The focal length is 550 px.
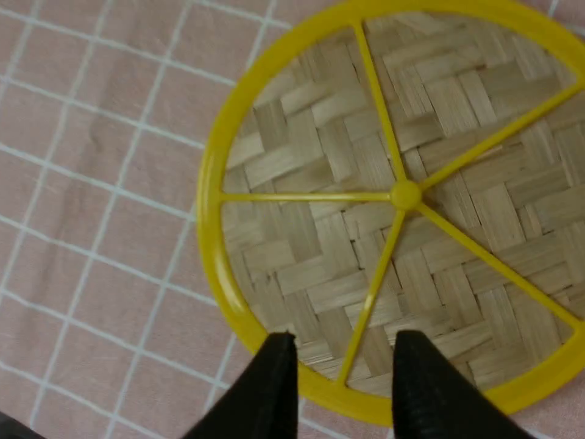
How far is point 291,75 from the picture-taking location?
0.289 metres

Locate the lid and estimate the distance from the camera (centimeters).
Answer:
[422, 201], 27.0 centimeters

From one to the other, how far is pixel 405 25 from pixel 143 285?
205 millimetres

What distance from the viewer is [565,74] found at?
10.27 inches

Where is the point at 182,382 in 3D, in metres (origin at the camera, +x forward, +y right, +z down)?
(0.320, -0.063, 0.094)

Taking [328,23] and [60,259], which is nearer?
[328,23]

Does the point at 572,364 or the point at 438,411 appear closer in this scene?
the point at 438,411

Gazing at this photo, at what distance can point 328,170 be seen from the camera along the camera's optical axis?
0.280 m

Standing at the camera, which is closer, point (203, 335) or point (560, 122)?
point (560, 122)

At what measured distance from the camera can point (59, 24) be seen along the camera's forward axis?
1.155 feet

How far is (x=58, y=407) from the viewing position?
1.136 feet

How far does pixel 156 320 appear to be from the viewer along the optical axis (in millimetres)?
326

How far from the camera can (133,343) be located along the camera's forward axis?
1.086 feet

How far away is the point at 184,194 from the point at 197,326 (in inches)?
2.99

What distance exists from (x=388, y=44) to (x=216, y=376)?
20.3 cm

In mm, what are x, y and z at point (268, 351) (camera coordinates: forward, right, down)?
(103, -4, 25)

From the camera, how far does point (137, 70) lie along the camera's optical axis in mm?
333

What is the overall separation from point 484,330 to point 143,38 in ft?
0.821
